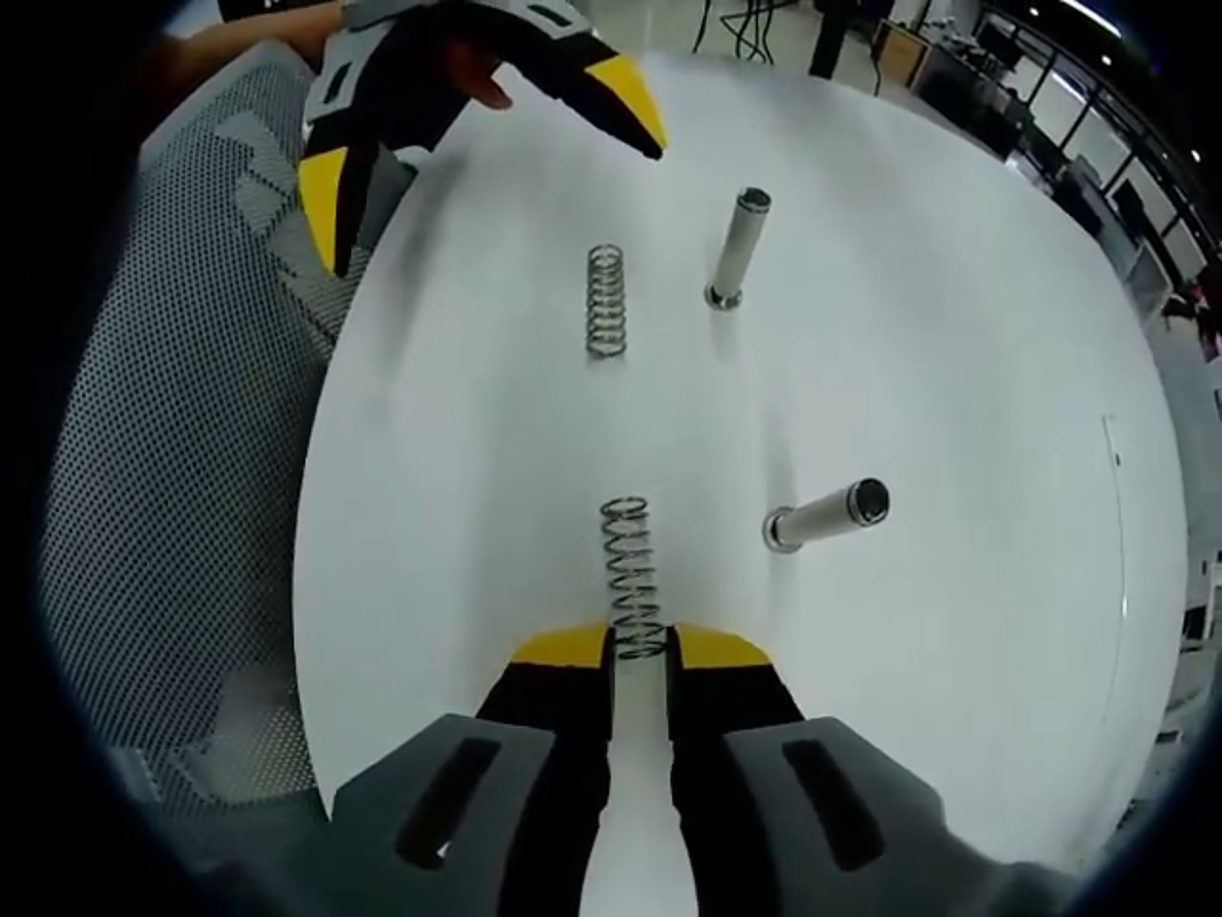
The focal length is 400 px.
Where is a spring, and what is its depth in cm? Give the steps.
Pixel: (629, 562)
Opposite edges: (608, 581), (653, 575)
Size in the image = sqrt((653 - 608)^2 + (581 - 575)^2) = 45 px
Physical size ≈ 1.5 cm
Depth = focal length * physical size / size in the image = 400 * 1.5 / 45 = 13.3 cm
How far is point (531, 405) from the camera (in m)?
0.151
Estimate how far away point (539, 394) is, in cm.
15.3
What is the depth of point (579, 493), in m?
0.140
